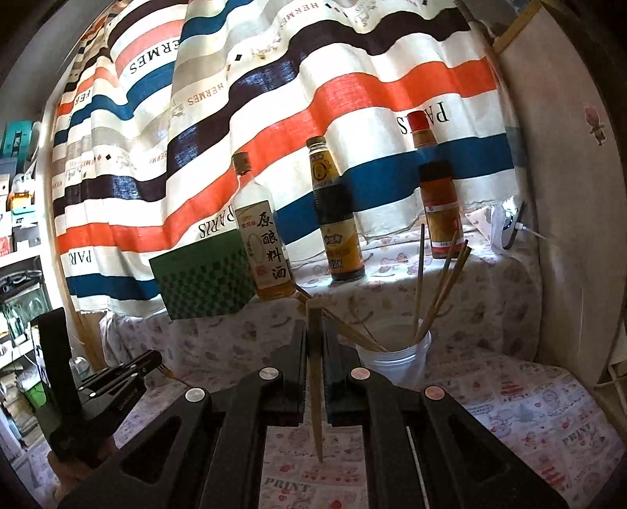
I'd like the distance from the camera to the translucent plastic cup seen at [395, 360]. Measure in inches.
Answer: about 9.7 in
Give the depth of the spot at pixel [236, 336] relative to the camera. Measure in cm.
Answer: about 41.2 cm
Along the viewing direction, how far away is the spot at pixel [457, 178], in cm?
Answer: about 32.3 cm
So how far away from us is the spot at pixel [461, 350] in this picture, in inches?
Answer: about 13.3 in
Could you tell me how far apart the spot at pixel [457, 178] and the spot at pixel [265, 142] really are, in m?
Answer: about 0.329 m
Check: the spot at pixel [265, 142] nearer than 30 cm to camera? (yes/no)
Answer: no
